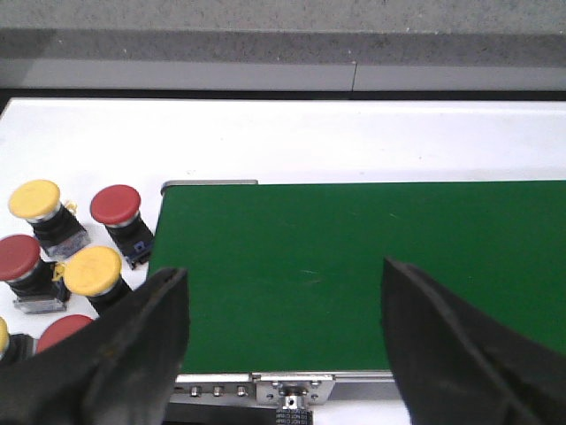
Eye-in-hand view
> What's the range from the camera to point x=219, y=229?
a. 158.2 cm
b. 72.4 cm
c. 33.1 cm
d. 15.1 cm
c. 33.1 cm
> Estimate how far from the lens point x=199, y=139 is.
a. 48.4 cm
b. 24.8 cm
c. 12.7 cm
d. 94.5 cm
a. 48.4 cm
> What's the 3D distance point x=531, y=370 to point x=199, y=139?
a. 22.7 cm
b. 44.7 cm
b. 44.7 cm
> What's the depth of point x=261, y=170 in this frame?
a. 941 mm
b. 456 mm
b. 456 mm
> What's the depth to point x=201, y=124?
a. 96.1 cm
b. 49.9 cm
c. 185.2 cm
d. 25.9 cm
b. 49.9 cm
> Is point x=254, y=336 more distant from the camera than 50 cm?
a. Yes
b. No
b. No
